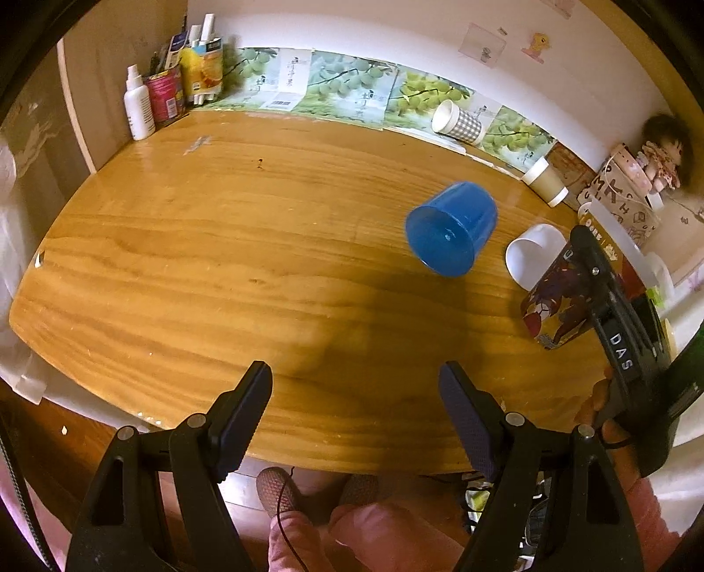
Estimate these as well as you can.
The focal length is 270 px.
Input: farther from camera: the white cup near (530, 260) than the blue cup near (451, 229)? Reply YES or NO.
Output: YES
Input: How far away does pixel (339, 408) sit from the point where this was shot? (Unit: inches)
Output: 6.8 in
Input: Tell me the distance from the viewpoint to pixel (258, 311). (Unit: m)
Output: 0.194 m
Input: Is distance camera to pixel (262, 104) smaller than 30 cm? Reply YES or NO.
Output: NO
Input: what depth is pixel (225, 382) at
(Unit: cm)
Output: 16.3 cm
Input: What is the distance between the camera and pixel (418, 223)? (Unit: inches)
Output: 8.9 in
